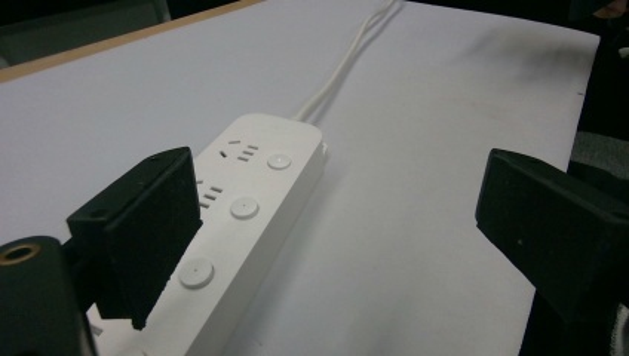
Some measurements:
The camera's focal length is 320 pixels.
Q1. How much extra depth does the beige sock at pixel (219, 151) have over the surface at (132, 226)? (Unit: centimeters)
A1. Not in view

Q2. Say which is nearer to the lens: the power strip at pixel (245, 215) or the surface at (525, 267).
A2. surface at (525, 267)

